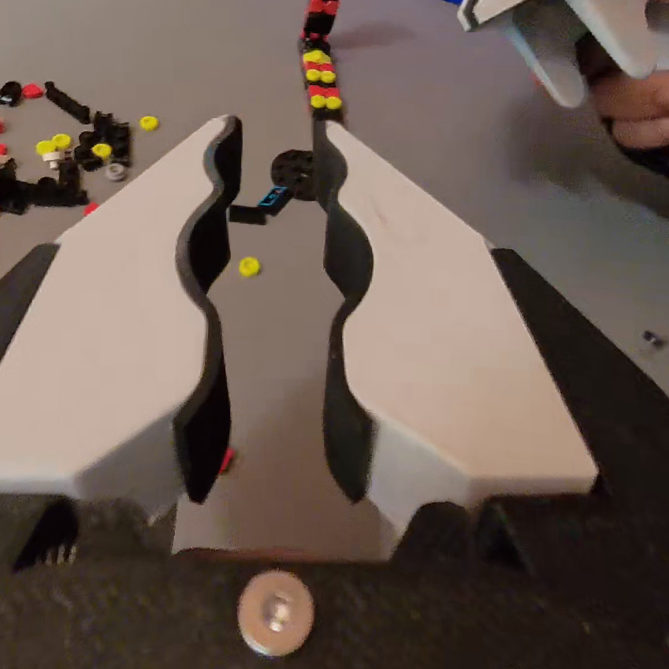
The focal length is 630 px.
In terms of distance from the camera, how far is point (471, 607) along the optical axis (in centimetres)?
5.8

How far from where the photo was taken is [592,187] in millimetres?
346

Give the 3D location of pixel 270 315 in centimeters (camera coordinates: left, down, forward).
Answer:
(2.6, -1.0, 24.7)

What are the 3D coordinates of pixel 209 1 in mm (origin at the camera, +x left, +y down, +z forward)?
(80, -211, 359)

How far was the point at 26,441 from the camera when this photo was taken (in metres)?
0.07

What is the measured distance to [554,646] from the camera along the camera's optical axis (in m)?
0.06

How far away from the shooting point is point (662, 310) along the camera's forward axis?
30.5cm

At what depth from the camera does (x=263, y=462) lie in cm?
21.8

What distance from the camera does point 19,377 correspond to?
74 millimetres

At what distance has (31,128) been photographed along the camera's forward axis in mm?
266

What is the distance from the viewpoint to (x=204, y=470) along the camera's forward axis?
7.8 centimetres

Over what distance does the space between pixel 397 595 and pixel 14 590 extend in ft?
0.10

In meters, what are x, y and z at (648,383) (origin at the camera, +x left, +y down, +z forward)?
(-0.036, 0.004, 0.080)
